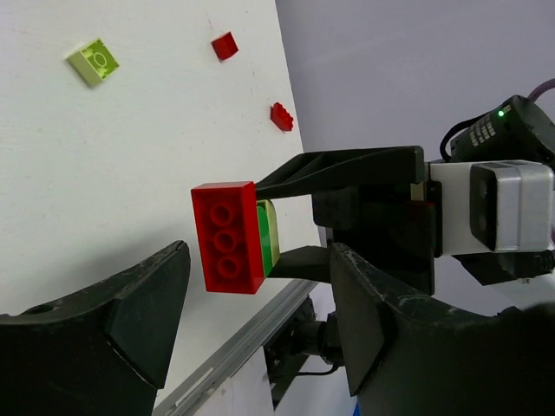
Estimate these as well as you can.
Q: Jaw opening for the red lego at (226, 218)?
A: 3.7 cm
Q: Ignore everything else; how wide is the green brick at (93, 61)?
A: 3.8 cm
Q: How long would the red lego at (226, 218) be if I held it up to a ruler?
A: 6.5 cm
